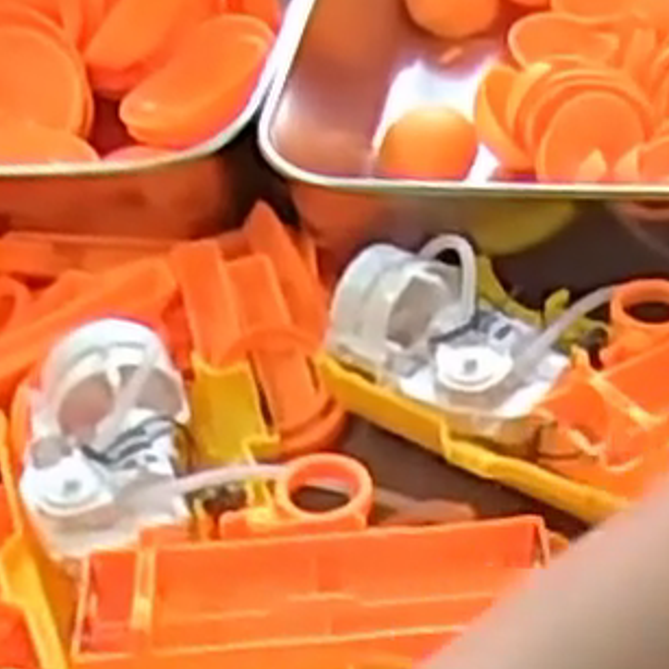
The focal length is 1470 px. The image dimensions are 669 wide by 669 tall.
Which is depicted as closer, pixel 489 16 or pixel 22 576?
pixel 22 576

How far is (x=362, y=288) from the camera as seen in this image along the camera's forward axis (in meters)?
0.411

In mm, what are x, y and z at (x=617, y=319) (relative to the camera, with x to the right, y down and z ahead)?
(78, -4, 401)

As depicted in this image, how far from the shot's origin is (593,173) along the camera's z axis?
0.451 meters

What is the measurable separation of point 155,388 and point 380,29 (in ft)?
0.762

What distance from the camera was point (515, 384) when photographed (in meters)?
0.379

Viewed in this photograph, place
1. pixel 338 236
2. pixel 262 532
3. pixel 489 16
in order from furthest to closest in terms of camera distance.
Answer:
pixel 489 16 → pixel 338 236 → pixel 262 532

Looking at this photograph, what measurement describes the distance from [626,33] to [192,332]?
188mm

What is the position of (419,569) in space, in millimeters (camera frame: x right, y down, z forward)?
(21, 57, 363)

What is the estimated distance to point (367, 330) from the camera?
406 mm

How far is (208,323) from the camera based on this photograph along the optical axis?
451 mm

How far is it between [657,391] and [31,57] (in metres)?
0.271

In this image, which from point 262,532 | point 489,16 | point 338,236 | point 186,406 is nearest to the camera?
point 262,532

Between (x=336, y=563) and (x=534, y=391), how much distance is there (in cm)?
6.7

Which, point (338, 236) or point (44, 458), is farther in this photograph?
point (338, 236)

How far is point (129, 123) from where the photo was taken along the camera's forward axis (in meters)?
0.514

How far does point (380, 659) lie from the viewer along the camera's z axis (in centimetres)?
33.8

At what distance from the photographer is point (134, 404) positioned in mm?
391

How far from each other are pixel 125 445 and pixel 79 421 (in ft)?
0.071

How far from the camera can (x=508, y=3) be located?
1.870 ft

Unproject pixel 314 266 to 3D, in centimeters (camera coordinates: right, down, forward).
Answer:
(-0.6, -2.1, 45.6)

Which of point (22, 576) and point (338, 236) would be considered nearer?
point (22, 576)

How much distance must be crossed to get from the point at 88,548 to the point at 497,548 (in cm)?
9.9
